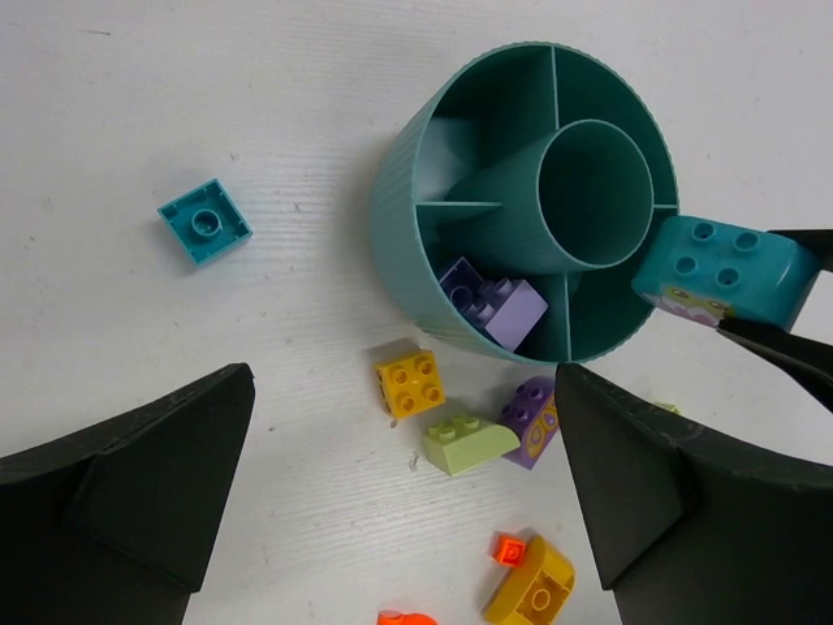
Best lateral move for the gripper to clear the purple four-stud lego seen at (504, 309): left.
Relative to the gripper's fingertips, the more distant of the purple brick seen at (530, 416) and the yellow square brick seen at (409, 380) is the purple brick.
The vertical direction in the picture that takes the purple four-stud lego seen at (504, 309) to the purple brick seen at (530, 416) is down.
